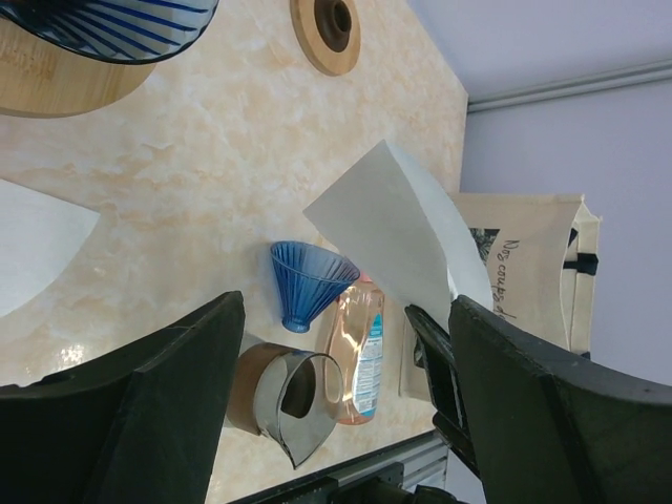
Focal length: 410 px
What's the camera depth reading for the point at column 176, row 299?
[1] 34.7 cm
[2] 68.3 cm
[1]
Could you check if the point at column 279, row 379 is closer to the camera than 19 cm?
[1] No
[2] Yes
[1]
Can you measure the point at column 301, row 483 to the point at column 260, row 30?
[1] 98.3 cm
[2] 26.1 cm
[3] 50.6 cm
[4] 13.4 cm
[3]
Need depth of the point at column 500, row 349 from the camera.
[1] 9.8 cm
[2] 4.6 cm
[1]
